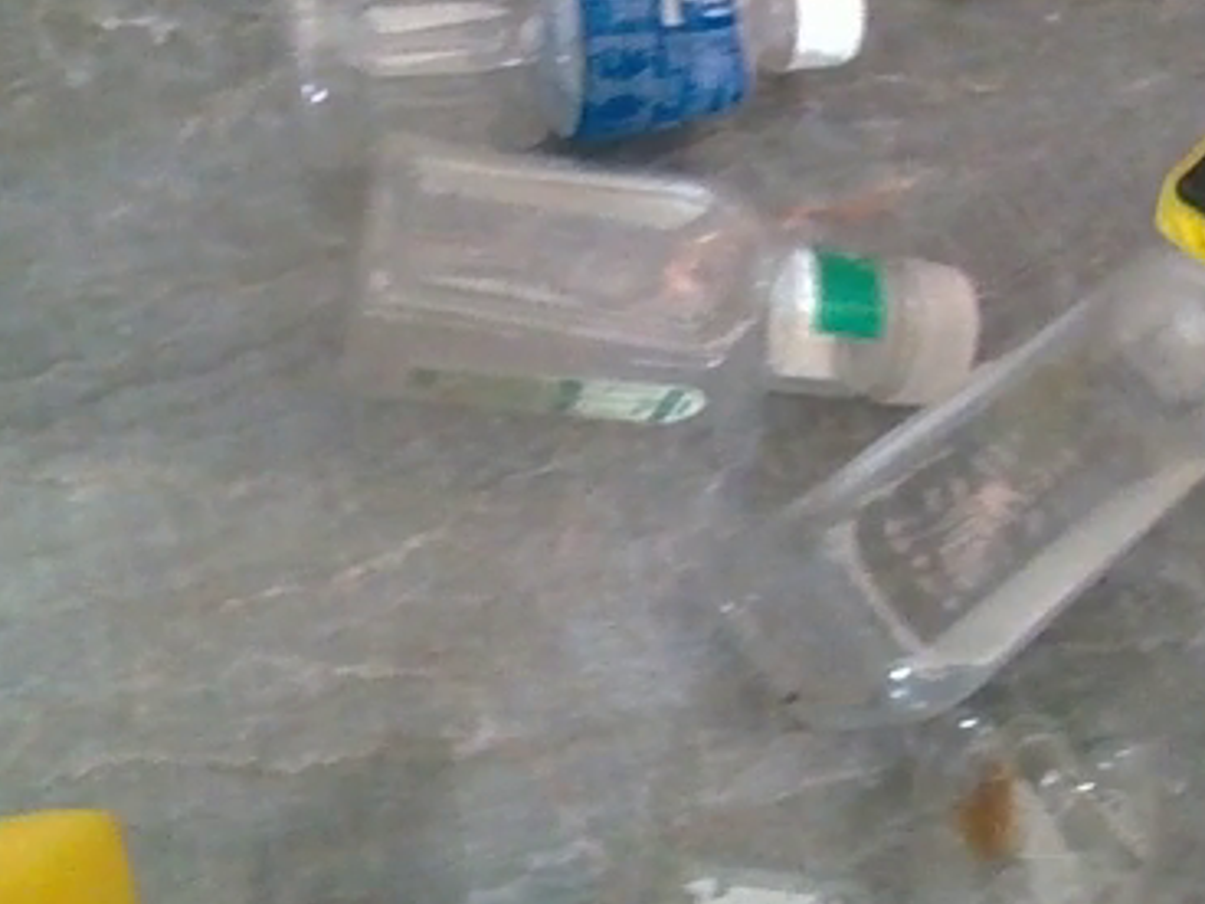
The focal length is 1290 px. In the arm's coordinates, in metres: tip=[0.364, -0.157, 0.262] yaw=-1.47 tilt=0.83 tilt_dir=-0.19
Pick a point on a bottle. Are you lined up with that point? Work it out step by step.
Bottle: at (535, 283)
Where the gripper would land, going straight down: (470, 826)
Offset right in the picture ≈ 0.004 m
Offset up in the picture ≈ 0.125 m
Picture right, in the arm's axes = (cos(yaw), sin(yaw)) = (cos(-1.47), sin(-1.47)) = (0.101, -0.995)
Picture up, in the arm's axes = (-sin(yaw), cos(yaw)) = (0.995, 0.101)
Move = offset right * picture right + offset up * picture up = 0.004 * (0.101, -0.995) + 0.125 * (0.995, 0.101) = (0.125, 0.009) m
Goal = tip + move = (0.364, -0.157) + (0.125, 0.009) = (0.489, -0.148) m
Distance to move = sqrt(0.125^2 + 0.009^2) = 0.125 m
Lined up (within 0.02 m)? 0.125 >= 0.02, so no
